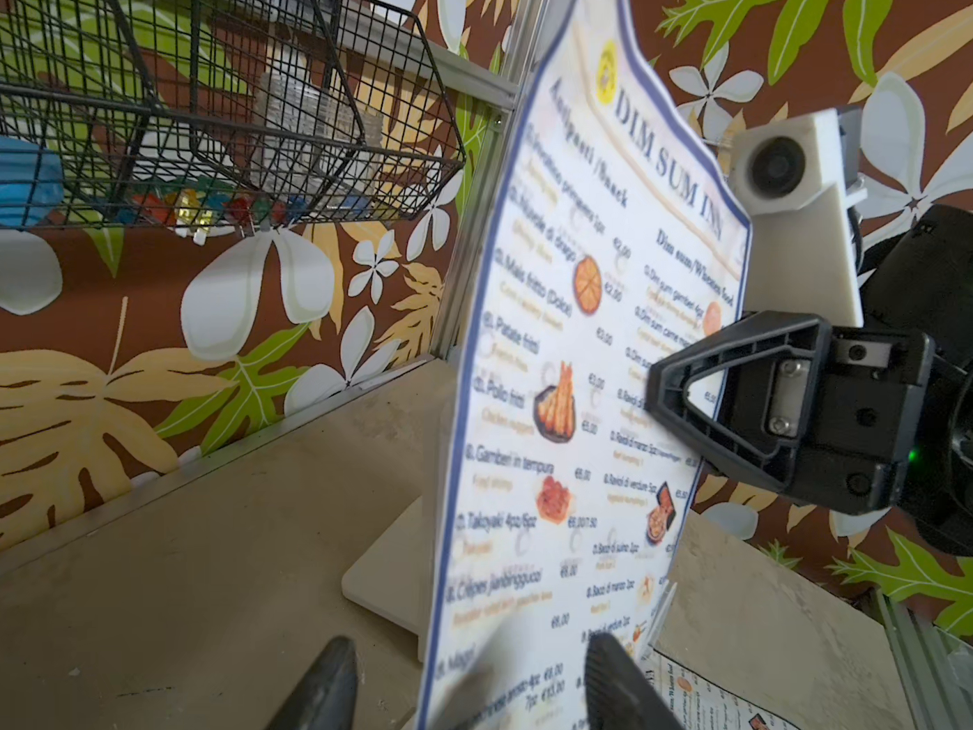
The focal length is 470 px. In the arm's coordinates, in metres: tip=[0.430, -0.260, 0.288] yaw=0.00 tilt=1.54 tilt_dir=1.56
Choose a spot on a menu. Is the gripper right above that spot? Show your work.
Menu: at (615, 250)
Where the gripper would land: (463, 688)
Gap right in the image ≈ 0.019 m
Gap up in the image ≈ 0.070 m
Image right, in the arm's axes = (cos(yaw), sin(yaw)) = (cos(0.00), sin(0.00)) = (1.000, 0.000)
Image up, in the arm's axes = (-sin(yaw), cos(yaw)) = (0.000, 1.000)
Move = gap right × image right + gap up × image up = 0.019 × (1.000, 0.000) + 0.070 × (0.000, 1.000) = (0.019, 0.070) m
Goal = tip + move = (0.430, -0.260) + (0.019, 0.070) = (0.449, -0.190) m
Length of the move = √(0.019² + 0.070²) = 0.073 m
Lined up (within 0.02 m)? 0.073 ≥ 0.02, so no
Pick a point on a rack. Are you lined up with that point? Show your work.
Rack: at (276, 61)
Where the gripper would land: (463, 688)
Gap right in the image ≈ -0.187 m
Gap up in the image ≈ 0.382 m
Image right, in the arm's axes = (cos(yaw), sin(yaw)) = (cos(0.00), sin(0.00)) = (1.000, 0.000)
Image up, in the arm's axes = (-sin(yaw), cos(yaw)) = (0.000, 1.000)
Move = gap right × image right + gap up × image up = -0.187 × (1.000, 0.000) + 0.382 × (0.000, 1.000) = (-0.187, 0.382) m
Goal = tip + move = (0.430, -0.260) + (-0.187, 0.382) = (0.243, 0.122) m
Length of the move = √((-0.187)² + 0.382²) = 0.425 m
Lined up (within 0.02 m)? 0.425 ≥ 0.02, so no
